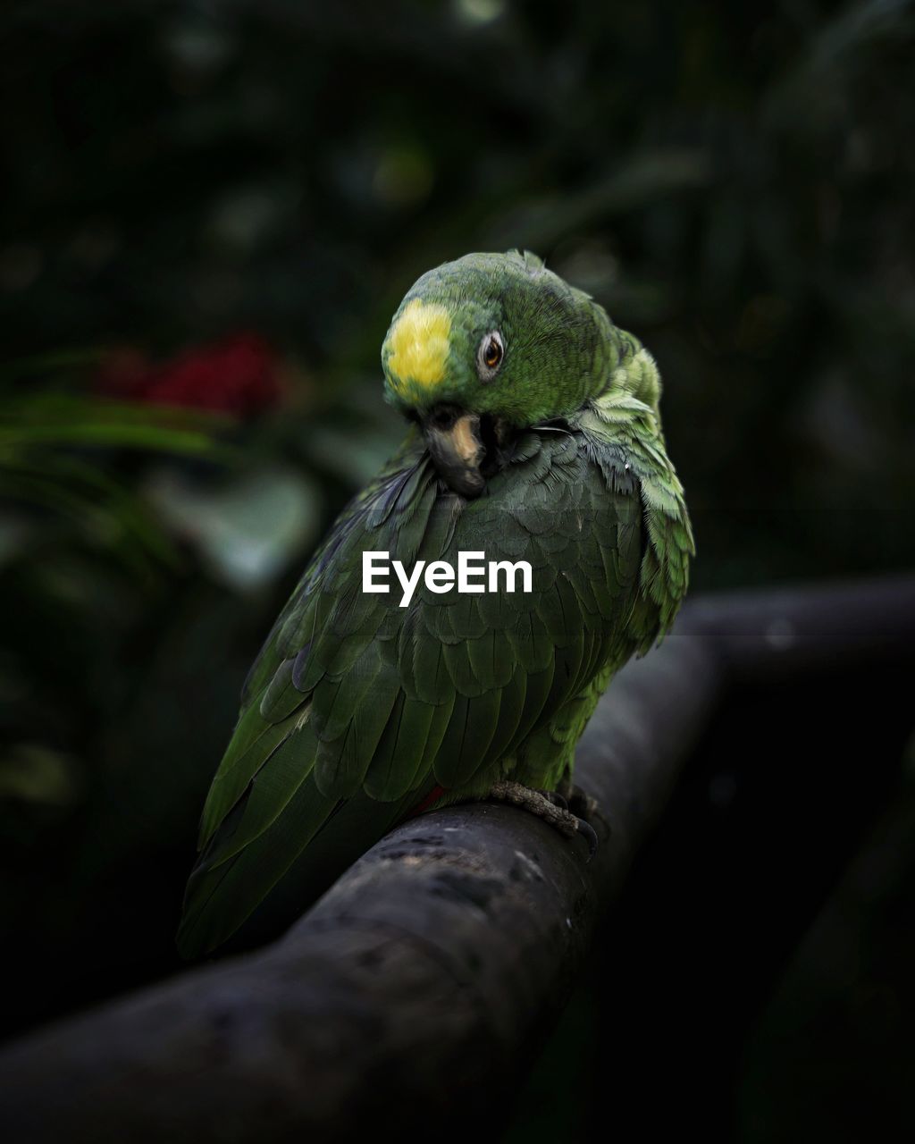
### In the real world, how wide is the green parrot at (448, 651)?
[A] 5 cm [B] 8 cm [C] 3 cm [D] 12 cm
[D] 12 cm

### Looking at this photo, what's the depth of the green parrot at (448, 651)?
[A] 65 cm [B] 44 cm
[A] 65 cm

